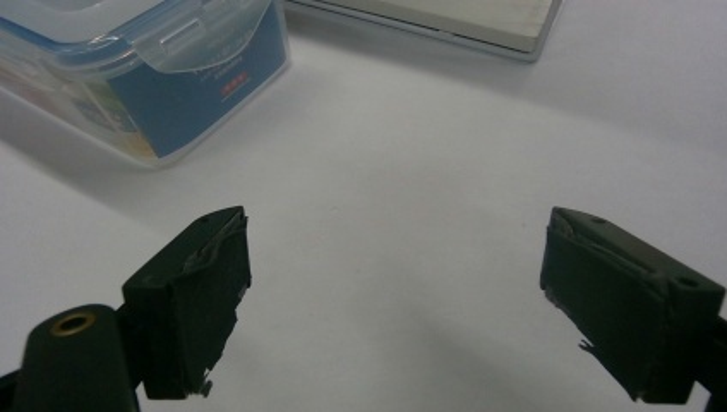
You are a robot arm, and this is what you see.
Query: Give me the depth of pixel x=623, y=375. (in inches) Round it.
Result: 3 in
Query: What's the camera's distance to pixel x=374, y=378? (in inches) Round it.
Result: 5 in
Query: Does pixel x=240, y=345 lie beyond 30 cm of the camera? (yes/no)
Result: no
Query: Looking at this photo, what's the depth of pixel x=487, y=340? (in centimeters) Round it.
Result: 13 cm
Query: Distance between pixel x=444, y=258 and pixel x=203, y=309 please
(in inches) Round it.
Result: 4 in
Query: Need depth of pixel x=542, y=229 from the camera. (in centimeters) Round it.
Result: 16 cm
